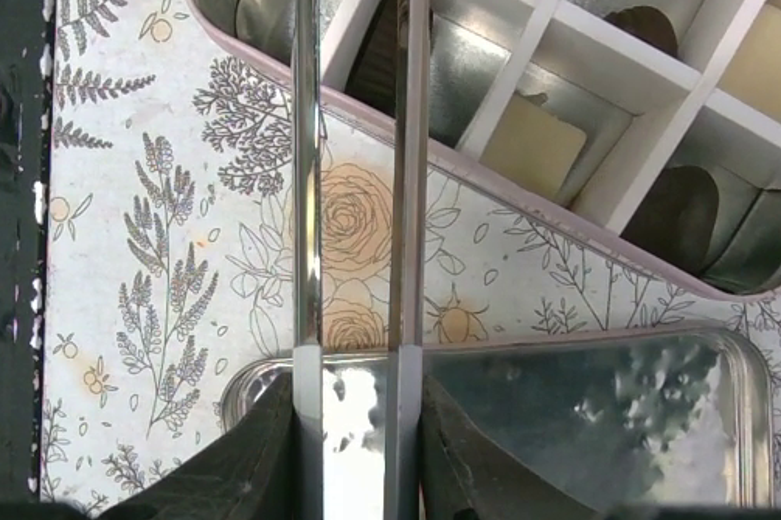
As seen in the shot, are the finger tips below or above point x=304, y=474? Above.
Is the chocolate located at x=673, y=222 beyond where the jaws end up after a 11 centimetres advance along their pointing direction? No.
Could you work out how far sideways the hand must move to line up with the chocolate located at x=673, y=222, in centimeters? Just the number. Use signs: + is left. -9
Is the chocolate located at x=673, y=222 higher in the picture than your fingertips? Yes.
